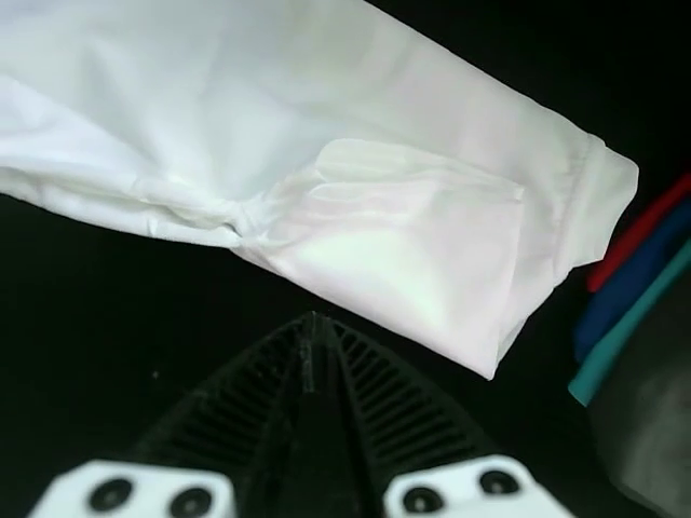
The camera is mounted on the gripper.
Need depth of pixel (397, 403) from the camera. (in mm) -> About 97 millimetres.
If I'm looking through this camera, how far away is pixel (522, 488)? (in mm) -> About 76 millimetres.
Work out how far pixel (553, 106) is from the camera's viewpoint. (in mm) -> About 252 millimetres.
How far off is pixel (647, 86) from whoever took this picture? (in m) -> About 0.254 metres.
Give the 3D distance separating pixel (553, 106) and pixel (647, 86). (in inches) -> About 2.0 inches.
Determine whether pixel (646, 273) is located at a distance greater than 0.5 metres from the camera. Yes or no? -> No.
